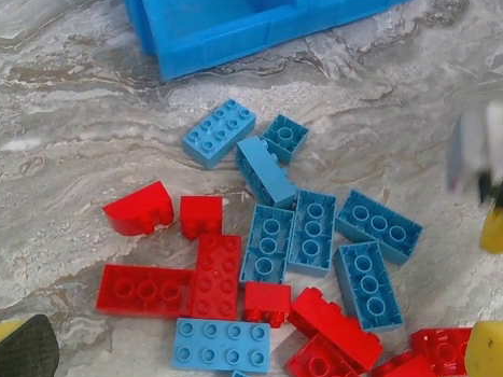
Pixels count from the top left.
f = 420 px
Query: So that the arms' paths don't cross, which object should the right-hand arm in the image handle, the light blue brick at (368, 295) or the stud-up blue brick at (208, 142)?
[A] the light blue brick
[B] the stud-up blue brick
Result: [A]
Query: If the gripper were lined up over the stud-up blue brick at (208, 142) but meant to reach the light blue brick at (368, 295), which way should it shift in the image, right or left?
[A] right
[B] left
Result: [A]
